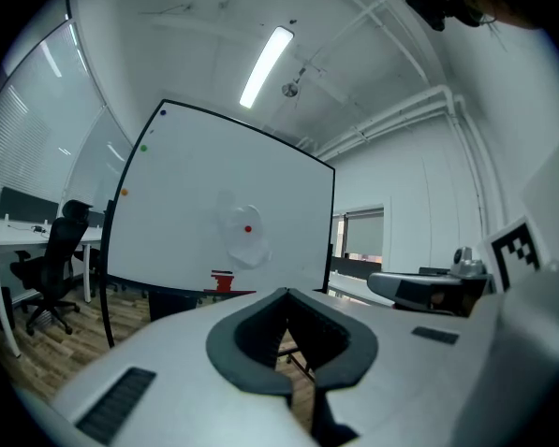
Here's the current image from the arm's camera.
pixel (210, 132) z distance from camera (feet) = 2.0
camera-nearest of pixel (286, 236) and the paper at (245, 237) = paper at (245, 237)
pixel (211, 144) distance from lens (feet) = 2.0
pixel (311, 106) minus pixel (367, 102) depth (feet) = 1.3
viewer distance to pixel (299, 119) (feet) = 7.9
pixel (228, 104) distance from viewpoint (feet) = 7.2
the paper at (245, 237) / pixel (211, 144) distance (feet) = 1.6
